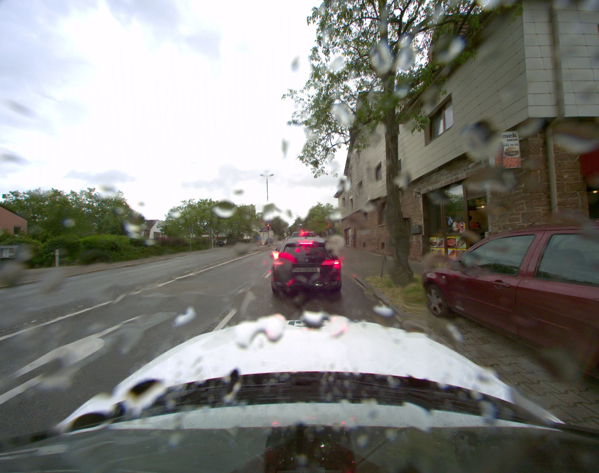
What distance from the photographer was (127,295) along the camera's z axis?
236 inches

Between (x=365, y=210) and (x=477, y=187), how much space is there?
10.7 meters

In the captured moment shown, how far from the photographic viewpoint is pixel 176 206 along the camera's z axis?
179ft

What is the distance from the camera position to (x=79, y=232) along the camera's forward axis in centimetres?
3697

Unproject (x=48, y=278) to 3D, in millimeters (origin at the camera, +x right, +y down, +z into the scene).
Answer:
(-11981, 1990, 10518)

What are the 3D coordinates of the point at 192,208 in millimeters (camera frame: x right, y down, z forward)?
(-26345, -6269, 53001)

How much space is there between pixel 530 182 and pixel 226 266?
37.9ft

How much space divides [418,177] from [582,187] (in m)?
4.86

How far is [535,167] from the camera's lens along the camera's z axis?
527 cm

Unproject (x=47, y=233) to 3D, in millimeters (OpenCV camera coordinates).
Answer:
(-37273, -182, 32555)

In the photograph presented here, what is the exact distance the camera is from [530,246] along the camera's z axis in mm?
2329

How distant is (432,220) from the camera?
957 cm

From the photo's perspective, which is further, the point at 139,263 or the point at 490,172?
the point at 139,263

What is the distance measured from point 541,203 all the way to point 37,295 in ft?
45.3

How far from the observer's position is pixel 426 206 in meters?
9.75

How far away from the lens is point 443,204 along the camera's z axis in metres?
8.73

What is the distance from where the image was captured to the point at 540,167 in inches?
208

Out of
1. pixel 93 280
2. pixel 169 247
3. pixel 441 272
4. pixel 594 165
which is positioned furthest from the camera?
pixel 169 247

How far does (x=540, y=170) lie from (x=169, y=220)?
60278mm

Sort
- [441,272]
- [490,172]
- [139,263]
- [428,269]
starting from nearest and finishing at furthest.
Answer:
[441,272] → [428,269] → [490,172] → [139,263]

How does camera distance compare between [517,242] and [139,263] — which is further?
[139,263]

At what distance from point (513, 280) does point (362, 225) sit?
55.2ft

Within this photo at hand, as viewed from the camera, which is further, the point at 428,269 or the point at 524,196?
the point at 524,196
